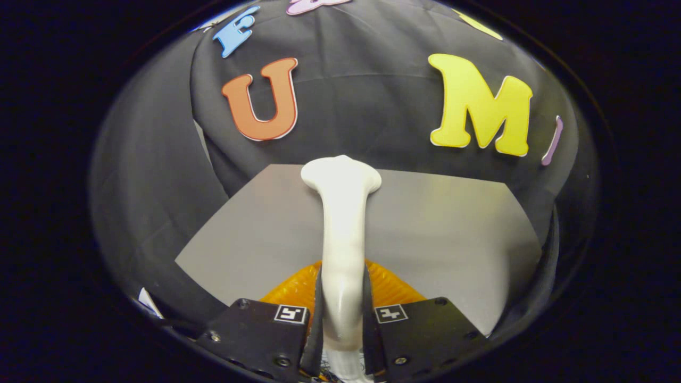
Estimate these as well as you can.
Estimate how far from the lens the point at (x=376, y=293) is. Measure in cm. approx. 8.9 cm
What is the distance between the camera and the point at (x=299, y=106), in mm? approx. 365 mm
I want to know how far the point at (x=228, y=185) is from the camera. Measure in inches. approx. 21.8 in
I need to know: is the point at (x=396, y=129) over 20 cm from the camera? yep
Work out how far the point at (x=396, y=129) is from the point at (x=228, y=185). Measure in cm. approx. 60.2 cm
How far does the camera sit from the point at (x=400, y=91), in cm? approx. 30.2 cm
